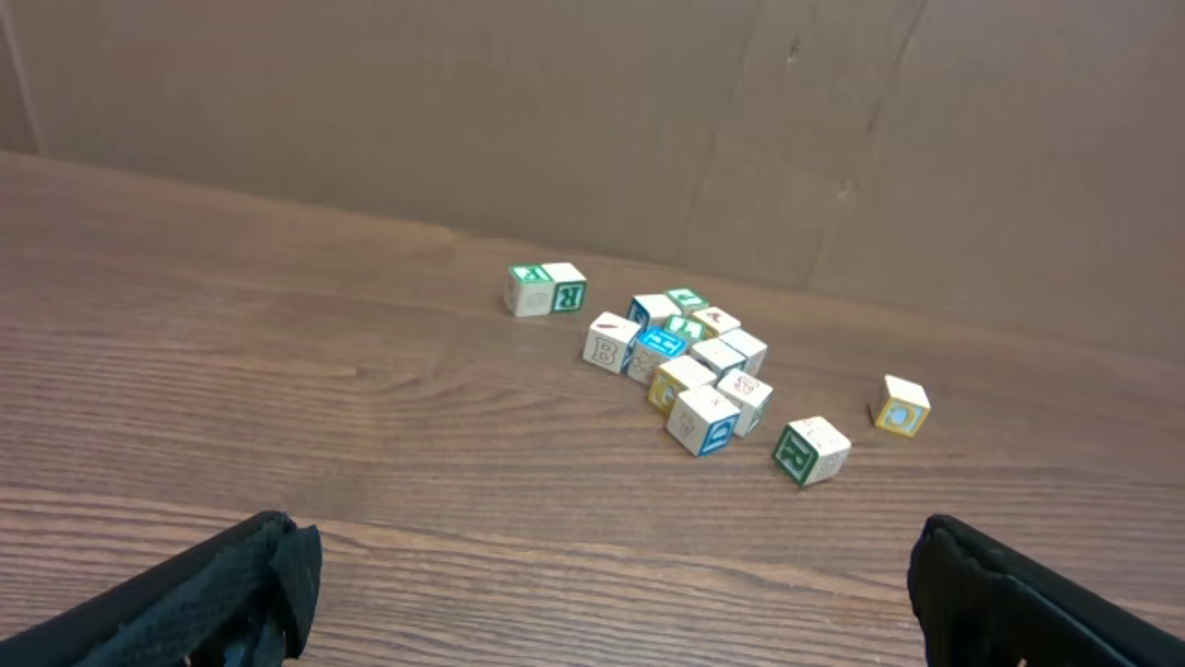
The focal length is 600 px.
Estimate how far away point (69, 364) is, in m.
0.332
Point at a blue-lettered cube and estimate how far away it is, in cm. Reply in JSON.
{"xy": [656, 349], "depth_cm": 41.6}
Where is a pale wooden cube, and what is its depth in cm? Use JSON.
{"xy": [611, 330], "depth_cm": 42.6}
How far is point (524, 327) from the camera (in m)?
0.465
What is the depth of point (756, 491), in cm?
35.9
